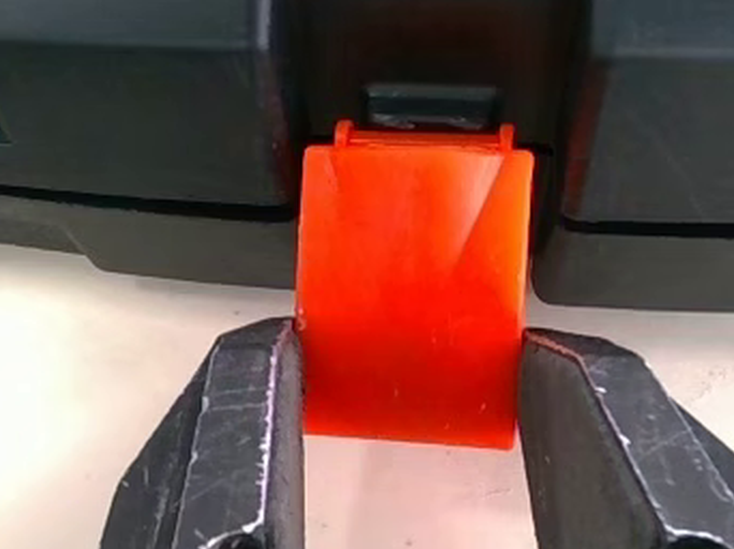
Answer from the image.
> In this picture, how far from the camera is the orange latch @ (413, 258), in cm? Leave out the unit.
10.2
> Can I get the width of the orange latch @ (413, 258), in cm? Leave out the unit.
2.7
